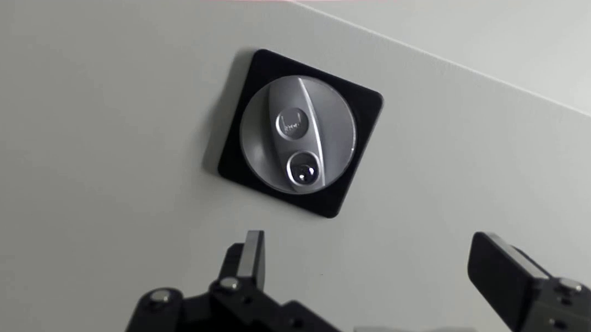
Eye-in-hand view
width (the knob near (297, 134)): 0.083m
the knob near (297, 134) camera depth: 0.258m
distance between the knob near (297, 134) and the door near (99, 154): 0.151m
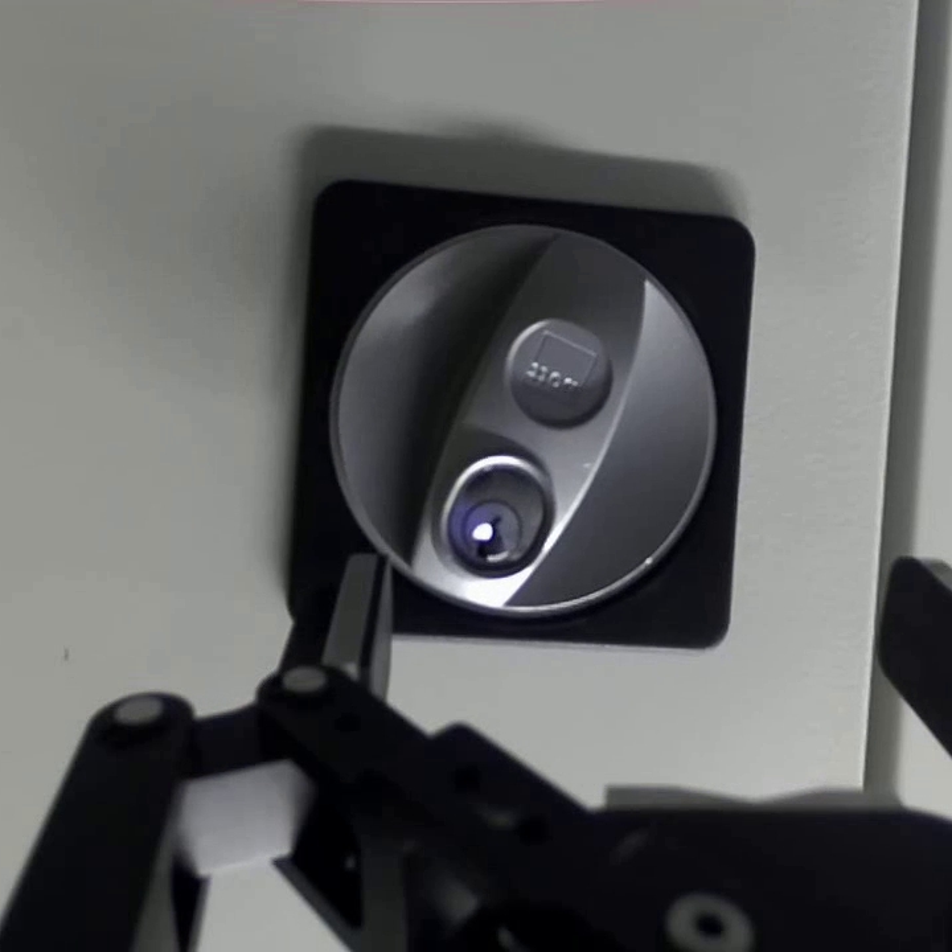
width (the round handle near (524, 421)): 0.075m
the square black plate near (704, 271) camera depth: 0.179m
distance between the square black plate near (704, 271) and the lock near (497, 516): 0.065m
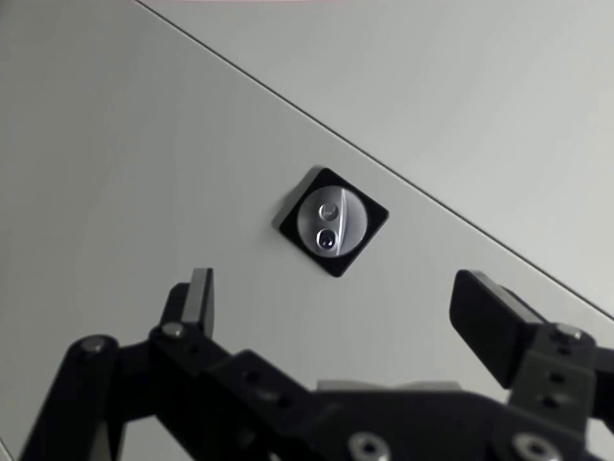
width (the black plate near (377, 215)): 0.096m
the pale cabinet door near (96, 193) camera depth: 0.623m
distance between the pale cabinet door near (96, 193) and the round metal knob near (332, 221): 0.342m
